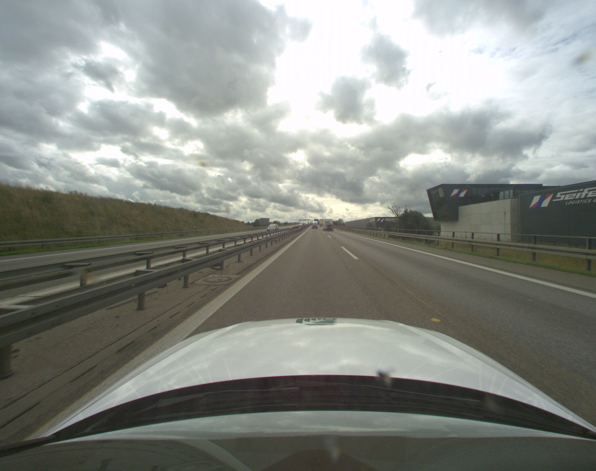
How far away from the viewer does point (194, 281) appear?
703 centimetres

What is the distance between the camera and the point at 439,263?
30.1 ft

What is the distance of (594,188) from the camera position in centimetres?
5051

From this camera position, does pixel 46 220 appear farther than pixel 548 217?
No

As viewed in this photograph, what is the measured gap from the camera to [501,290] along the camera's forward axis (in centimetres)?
537

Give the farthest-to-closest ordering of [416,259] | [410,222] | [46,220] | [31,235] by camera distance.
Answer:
[410,222] > [46,220] > [31,235] > [416,259]

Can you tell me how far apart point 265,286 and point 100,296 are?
10.9 ft

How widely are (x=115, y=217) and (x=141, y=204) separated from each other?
41.7ft

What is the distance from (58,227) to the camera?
25.4 m

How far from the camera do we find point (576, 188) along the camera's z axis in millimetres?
54432

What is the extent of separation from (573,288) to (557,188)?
81.5 m

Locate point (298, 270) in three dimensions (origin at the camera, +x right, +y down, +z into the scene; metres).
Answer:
(0.06, 1.14, 8.33)

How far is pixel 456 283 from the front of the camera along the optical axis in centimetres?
604

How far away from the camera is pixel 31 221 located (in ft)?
78.7

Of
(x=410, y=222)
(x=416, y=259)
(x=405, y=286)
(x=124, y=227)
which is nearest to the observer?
(x=405, y=286)

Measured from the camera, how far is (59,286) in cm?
669

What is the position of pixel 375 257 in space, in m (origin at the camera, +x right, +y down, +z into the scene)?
(3.52, 0.98, 11.12)

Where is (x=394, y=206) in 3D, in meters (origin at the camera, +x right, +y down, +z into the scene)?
(13.34, -3.89, 33.21)

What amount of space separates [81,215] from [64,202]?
2.58m

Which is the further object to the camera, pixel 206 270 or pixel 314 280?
pixel 206 270

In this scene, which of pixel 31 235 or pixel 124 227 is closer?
pixel 31 235

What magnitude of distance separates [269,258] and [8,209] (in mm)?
26866

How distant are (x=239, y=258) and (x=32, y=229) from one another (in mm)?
23800
